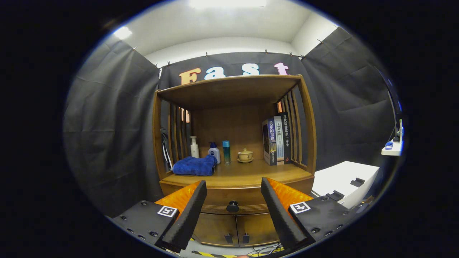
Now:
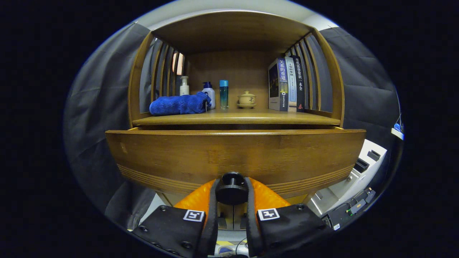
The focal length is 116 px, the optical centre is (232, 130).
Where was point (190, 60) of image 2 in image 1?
[195, 116]
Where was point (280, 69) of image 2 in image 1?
[270, 130]
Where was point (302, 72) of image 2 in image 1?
[288, 128]
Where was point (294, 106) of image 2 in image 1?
[282, 160]
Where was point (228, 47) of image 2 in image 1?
[226, 105]
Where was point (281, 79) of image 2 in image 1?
[270, 139]
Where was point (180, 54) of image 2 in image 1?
[187, 111]
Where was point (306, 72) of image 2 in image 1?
[291, 127]
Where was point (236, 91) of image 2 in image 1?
[236, 147]
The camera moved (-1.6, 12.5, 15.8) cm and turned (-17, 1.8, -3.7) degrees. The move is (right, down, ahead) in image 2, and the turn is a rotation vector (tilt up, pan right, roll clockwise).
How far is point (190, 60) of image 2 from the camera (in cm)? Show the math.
Same point in image 1: (195, 116)
Lens distortion: too large to triangulate
Depth ≈ 50.3 cm
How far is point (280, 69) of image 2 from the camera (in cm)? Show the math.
Same point in image 1: (270, 130)
Lens distortion: too large to triangulate
Depth ≈ 34.7 cm
